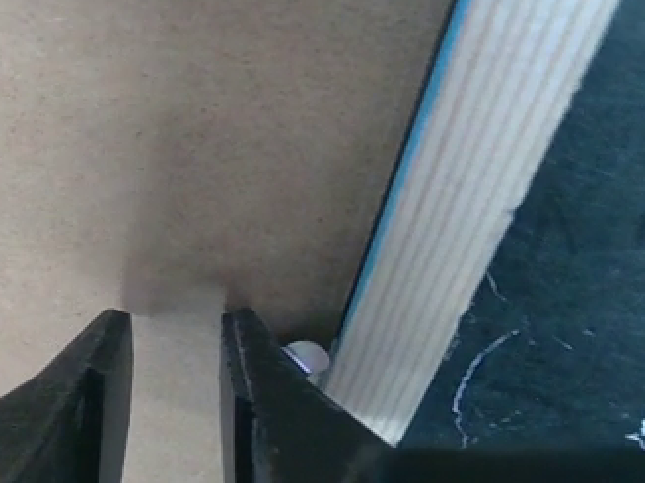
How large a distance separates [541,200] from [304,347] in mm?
53

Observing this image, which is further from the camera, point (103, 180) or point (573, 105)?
point (103, 180)

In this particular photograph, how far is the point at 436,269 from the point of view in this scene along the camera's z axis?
0.142 meters

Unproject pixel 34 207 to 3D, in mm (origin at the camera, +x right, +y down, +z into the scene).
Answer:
(-52, -6, 150)

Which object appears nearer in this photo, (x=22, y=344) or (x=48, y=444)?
(x=48, y=444)

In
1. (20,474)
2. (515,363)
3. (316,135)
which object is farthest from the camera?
(515,363)

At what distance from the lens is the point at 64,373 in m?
0.108

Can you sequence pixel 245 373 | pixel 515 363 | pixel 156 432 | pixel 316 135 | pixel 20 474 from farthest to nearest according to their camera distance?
pixel 156 432 > pixel 515 363 > pixel 316 135 > pixel 245 373 > pixel 20 474

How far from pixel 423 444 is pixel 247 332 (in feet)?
0.201

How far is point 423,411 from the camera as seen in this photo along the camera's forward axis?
168mm

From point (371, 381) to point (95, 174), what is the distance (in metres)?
0.064

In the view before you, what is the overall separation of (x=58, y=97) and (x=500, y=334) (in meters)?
0.085

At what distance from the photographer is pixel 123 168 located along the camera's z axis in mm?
141

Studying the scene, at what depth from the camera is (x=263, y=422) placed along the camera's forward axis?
3.66 inches

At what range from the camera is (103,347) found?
12.3 centimetres

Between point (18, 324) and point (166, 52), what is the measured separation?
77 mm

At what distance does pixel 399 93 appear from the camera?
12.4cm

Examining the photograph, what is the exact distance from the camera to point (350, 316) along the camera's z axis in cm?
15.2

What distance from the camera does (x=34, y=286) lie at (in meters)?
0.164

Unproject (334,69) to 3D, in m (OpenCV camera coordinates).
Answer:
(0.001, -0.024, 0.123)

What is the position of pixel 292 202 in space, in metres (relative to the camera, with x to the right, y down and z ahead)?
(-0.005, -0.006, 0.140)

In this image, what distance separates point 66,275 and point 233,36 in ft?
0.210
